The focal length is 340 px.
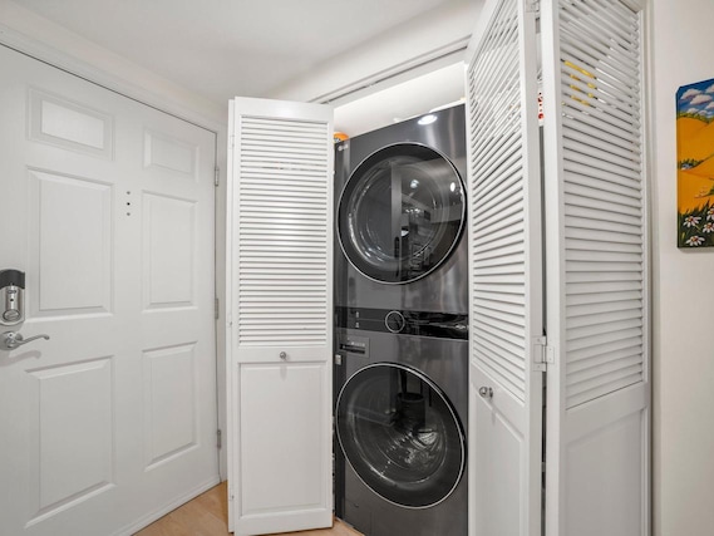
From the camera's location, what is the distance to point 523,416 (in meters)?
0.86

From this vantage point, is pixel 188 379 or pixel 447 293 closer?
pixel 447 293

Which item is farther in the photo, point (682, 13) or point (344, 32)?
point (344, 32)

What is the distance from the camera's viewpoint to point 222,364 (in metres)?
2.04

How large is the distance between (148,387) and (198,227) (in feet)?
2.87

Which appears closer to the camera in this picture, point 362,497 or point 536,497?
point 536,497

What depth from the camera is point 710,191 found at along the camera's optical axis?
891 mm

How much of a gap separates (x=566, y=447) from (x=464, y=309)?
532mm

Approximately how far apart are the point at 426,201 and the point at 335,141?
64 cm

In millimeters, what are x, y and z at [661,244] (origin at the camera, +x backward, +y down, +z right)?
(-964, -66, 835)

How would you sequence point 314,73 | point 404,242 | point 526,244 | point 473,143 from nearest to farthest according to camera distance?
1. point 526,244
2. point 473,143
3. point 404,242
4. point 314,73

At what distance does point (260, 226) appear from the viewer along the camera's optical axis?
1.57 m

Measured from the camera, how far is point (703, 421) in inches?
35.8

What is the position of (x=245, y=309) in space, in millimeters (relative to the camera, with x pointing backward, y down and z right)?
(-1568, 190, -519)

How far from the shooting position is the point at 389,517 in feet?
4.80

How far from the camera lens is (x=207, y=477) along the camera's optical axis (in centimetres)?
196

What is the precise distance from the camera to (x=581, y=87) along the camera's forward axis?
2.89 ft

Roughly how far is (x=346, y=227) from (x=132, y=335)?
117 cm

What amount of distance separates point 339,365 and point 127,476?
3.76 feet

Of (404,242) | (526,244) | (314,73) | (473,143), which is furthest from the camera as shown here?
(314,73)

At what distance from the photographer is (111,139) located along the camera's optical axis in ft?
5.14

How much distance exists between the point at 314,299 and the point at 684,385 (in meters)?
1.27

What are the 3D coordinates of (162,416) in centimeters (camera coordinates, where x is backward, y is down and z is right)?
(-176, 77, -102)
